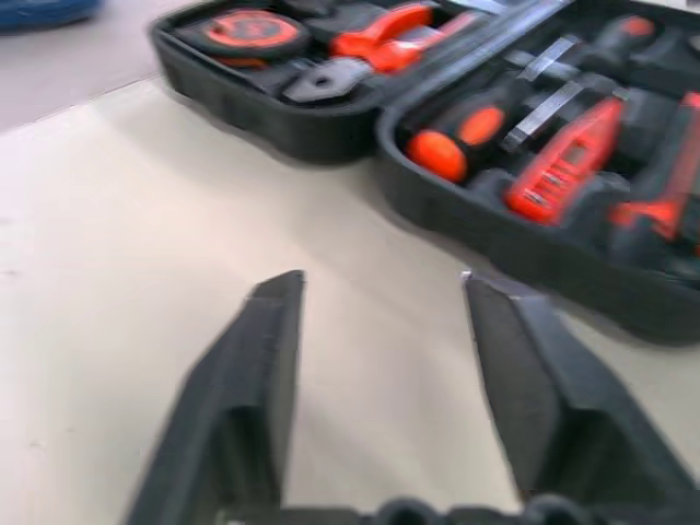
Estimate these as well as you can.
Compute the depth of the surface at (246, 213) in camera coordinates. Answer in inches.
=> Approximately 6.6 in.
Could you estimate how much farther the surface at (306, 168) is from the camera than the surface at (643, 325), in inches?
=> Approximately 2.5 in.
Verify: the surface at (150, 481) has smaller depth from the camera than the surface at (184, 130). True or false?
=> True.
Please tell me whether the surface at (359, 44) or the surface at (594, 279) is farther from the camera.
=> The surface at (359, 44).
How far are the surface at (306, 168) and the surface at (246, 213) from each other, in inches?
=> Approximately 1.4 in.
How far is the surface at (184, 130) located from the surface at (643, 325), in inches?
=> Approximately 7.9 in.
